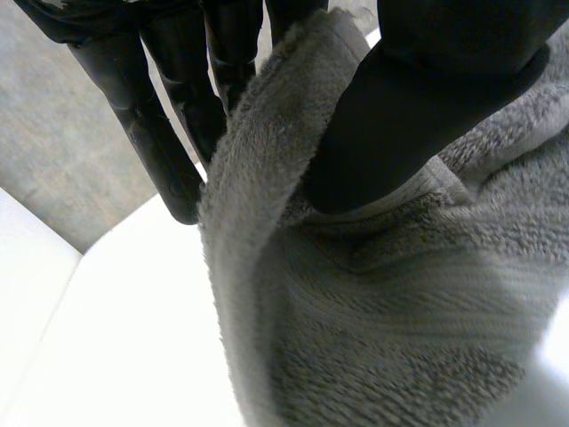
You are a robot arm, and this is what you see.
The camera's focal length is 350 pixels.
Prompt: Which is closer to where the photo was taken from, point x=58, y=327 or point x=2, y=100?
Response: point x=58, y=327

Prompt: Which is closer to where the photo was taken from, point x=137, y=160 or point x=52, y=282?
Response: point x=52, y=282

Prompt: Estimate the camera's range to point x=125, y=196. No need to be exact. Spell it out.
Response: sixty-six centimetres

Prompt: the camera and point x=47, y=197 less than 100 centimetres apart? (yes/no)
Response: yes

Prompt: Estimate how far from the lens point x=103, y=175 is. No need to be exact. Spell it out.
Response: sixty-four centimetres

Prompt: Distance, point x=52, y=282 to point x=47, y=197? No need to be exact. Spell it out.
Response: seventeen centimetres

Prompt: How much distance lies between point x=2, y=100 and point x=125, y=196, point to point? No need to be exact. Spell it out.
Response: twenty-four centimetres

